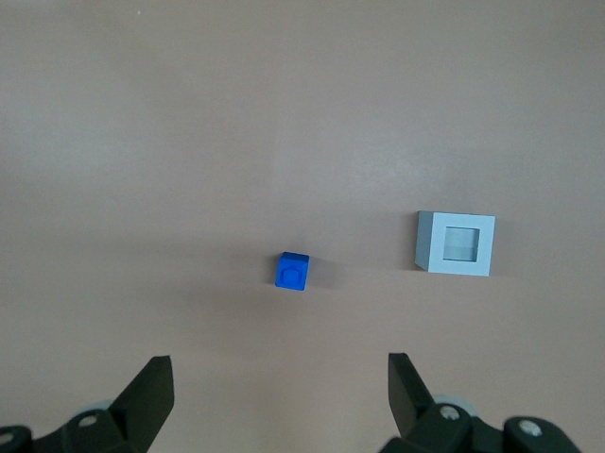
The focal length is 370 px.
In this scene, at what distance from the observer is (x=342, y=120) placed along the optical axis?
0.61 m

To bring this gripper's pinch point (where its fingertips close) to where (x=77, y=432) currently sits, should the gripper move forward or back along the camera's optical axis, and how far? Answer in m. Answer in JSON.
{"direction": "back", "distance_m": 0.063}

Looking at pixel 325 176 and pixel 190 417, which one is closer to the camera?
pixel 325 176

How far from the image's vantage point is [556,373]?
2.049 feet

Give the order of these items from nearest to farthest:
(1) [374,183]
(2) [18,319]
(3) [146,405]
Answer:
(3) [146,405] → (1) [374,183] → (2) [18,319]

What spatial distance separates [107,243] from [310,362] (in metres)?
0.41

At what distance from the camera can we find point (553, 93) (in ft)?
1.94

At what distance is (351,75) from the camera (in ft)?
1.97

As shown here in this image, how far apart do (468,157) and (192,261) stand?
503 mm

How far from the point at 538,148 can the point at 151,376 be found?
2.202 ft

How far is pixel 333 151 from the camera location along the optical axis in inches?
24.10

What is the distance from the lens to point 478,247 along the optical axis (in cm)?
53.8

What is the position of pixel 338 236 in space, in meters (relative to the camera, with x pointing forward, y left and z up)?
(0.623, -0.055, -0.016)

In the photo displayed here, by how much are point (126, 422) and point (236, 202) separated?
1.742 feet

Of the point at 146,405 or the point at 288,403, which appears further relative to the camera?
the point at 288,403

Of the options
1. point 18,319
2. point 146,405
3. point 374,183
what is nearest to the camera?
point 146,405

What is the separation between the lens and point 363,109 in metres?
0.60

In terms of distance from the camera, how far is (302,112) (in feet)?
2.00

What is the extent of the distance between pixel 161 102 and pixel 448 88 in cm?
48.2

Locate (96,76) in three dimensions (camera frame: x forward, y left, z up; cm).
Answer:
(61.7, 35.9, 25.8)

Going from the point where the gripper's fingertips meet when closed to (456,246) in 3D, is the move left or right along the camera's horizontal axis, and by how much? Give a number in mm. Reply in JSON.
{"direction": "right", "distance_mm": 235}

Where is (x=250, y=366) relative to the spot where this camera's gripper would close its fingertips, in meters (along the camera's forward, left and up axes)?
(0.490, 0.089, -0.195)

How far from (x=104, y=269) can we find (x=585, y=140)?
0.85 m

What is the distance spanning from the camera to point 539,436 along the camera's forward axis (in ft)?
0.28

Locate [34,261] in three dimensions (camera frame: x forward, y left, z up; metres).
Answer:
(0.646, 0.488, -0.063)

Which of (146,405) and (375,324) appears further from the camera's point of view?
(375,324)

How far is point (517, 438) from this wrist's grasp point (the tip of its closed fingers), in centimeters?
9.1
